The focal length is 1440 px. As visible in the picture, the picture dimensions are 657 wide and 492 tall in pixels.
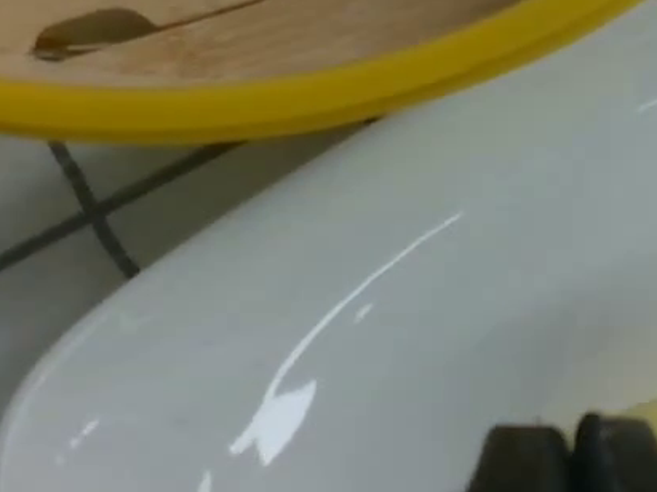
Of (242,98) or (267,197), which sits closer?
(242,98)

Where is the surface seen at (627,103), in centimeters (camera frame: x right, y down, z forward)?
(4.7, -2.2, 22.3)

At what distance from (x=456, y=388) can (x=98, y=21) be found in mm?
82

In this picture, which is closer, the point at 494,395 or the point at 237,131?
the point at 237,131

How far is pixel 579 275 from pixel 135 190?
0.246 feet

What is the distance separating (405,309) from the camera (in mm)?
234

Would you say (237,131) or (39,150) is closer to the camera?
(237,131)

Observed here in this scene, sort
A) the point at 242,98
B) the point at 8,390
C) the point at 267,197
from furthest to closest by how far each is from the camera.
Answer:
the point at 8,390
the point at 267,197
the point at 242,98

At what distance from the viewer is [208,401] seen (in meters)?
0.236

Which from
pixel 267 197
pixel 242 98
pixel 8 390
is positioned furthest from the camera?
pixel 8 390

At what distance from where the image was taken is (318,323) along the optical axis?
9.19 inches

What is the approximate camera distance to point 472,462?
24.0 centimetres

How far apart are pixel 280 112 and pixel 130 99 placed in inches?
0.70

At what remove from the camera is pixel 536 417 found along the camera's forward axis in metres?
0.238

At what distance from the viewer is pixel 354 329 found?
234 mm

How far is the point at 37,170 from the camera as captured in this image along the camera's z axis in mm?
250

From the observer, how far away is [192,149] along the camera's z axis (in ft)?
0.795

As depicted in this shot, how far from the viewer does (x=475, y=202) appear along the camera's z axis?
227mm

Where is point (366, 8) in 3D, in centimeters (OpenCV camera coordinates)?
(0.5, -3.2, 19.5)

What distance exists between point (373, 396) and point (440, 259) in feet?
0.085

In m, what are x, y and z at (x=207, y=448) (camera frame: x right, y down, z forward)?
(-0.019, 0.032, 0.239)

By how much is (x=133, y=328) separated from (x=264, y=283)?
21 millimetres
